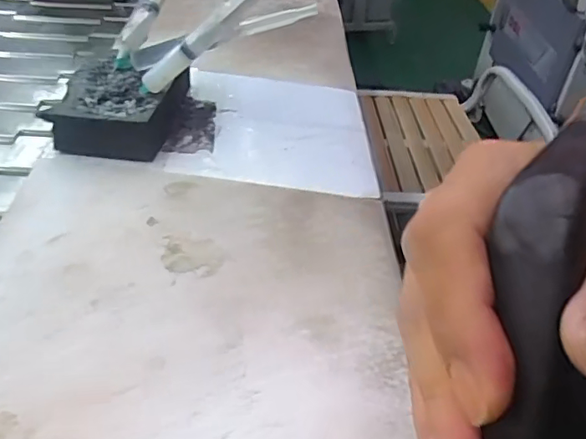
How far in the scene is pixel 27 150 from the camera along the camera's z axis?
500 mm

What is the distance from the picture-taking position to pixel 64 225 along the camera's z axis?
347 mm

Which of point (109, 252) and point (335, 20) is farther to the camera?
point (335, 20)

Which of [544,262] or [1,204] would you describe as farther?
[1,204]

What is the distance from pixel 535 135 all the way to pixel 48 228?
1612 mm

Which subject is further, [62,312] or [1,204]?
[1,204]

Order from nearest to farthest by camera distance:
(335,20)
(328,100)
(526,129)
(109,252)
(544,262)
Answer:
1. (544,262)
2. (109,252)
3. (328,100)
4. (335,20)
5. (526,129)

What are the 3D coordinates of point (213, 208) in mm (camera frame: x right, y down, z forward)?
(-53, -7, 375)

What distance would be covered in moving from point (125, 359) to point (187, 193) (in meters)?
0.14

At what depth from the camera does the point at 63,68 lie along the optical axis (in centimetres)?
64.1

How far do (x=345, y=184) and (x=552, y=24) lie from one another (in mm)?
1460

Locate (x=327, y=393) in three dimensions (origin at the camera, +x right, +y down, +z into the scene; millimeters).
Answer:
(16, 83, 277)

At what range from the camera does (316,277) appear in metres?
0.34

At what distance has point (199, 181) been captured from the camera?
0.40 metres

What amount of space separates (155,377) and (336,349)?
0.303ft

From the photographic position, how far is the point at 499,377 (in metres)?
0.14

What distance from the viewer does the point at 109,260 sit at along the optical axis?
32.5cm

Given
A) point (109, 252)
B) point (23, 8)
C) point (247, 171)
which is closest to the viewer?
point (109, 252)

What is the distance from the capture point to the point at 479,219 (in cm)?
16.3

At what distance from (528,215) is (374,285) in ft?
0.61

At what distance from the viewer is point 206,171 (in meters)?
0.41

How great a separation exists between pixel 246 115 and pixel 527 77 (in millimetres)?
1392

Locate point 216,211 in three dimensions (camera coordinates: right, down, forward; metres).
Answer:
(-0.051, -0.005, 0.372)
